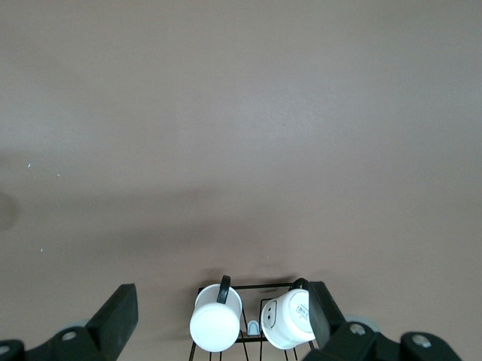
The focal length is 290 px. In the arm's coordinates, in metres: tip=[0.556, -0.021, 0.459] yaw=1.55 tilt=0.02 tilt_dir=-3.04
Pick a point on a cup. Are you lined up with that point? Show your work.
Cup: pixel (218, 307)
Spot straight below the gripper: (236, 188)
Error right in the picture ~ -0.030 m
Error up in the picture ~ -0.191 m
Picture right, in the arm's axes = (cos(yaw), sin(yaw)) = (cos(1.55), sin(1.55)) = (0.021, 1.000)
Picture up, in the arm's axes = (-sin(yaw), cos(yaw)) = (-1.000, 0.021)
Move = error right * picture right + error up * picture up = -0.030 * (0.021, 1.000) + (-0.191) * (-1.000, 0.021) = (0.190, -0.034) m
Target = tip + move = (0.556, -0.021) + (0.190, -0.034) = (0.746, -0.055) m
Length of the move = sqrt(0.190**2 + (-0.034)**2) = 0.193 m
Lined up (within 0.02 m)? 0.193 >= 0.02, so no
